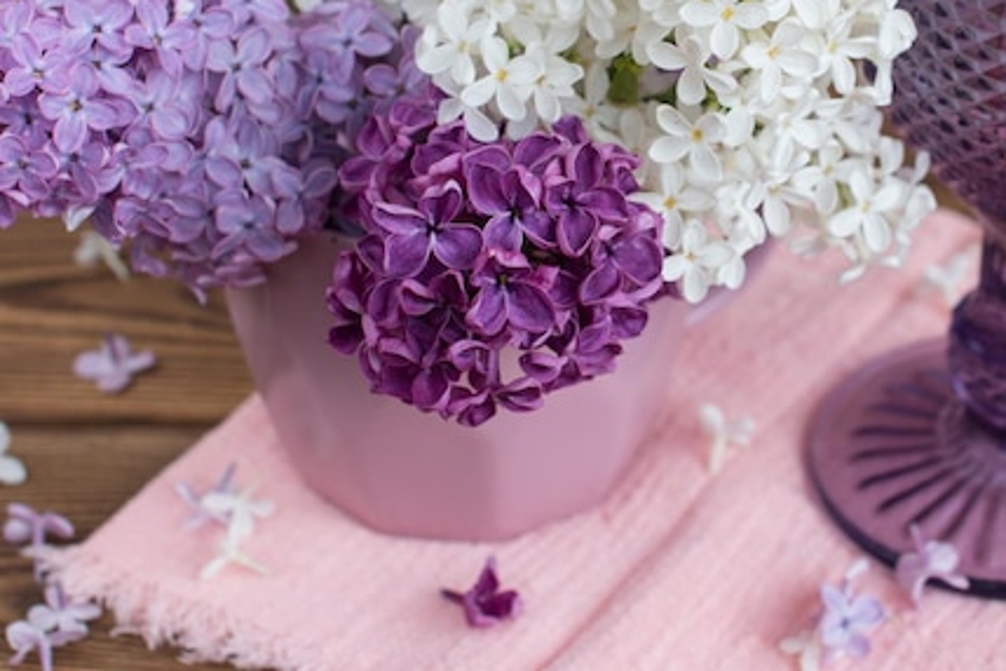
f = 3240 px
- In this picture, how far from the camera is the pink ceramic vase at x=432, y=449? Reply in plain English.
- It's 24.6 inches away.
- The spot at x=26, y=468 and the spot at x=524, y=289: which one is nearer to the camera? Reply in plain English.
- Pretty sure it's the spot at x=524, y=289.
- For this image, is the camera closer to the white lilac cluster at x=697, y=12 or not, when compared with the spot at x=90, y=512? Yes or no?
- yes
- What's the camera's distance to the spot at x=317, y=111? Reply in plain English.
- Close to 23.6 inches.
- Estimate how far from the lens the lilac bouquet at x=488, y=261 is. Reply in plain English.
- Depth: 21.6 inches.
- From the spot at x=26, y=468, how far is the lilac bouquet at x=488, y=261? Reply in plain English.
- It comes to 6.2 inches.
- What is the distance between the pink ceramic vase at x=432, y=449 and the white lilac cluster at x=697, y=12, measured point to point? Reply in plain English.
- Roughly 4.7 inches in a straight line.
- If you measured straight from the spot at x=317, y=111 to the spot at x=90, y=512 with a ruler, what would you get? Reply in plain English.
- Somewhere around 4.3 inches.
